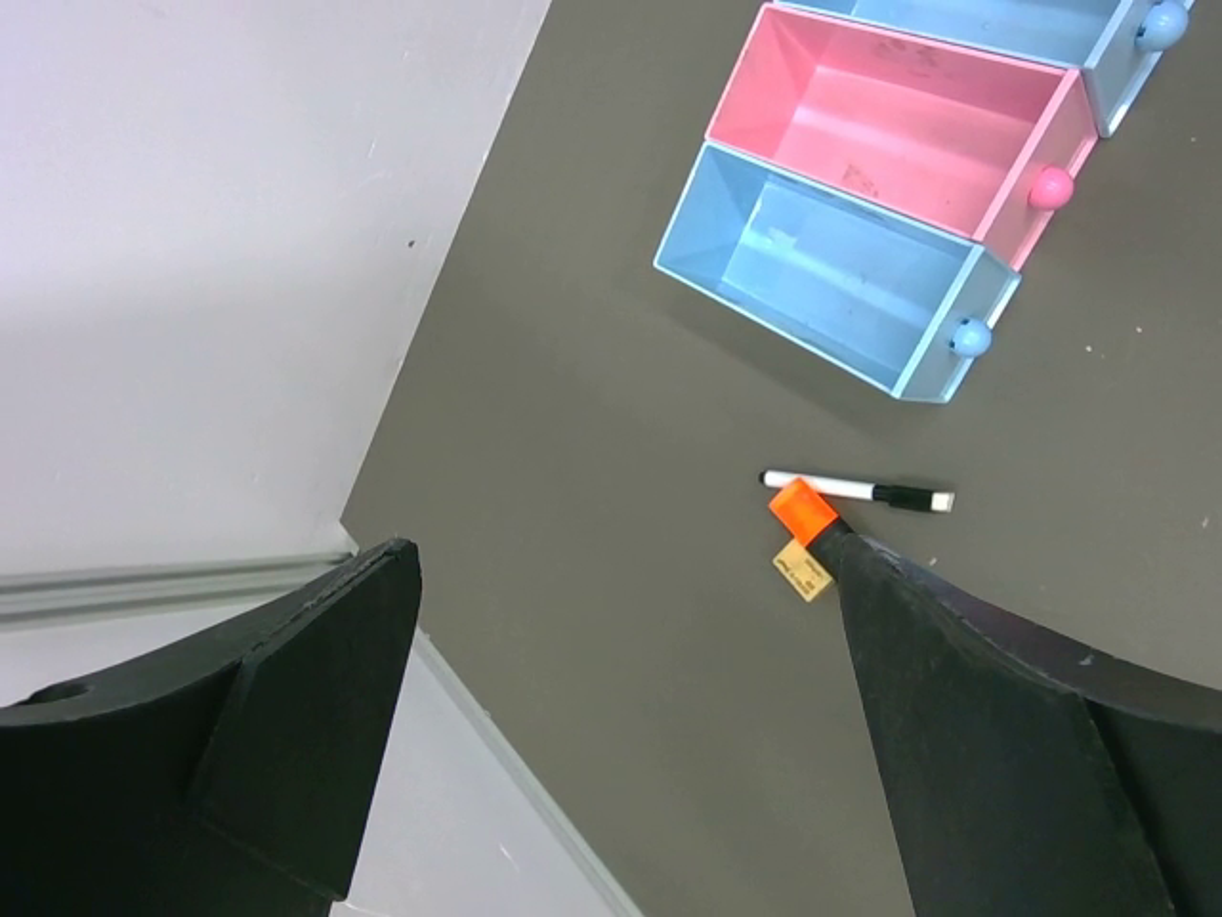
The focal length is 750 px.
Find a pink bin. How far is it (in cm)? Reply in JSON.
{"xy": [969, 142], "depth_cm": 39.1}
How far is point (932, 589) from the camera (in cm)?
11.1
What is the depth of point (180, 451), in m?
0.596
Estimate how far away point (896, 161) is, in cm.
41.5
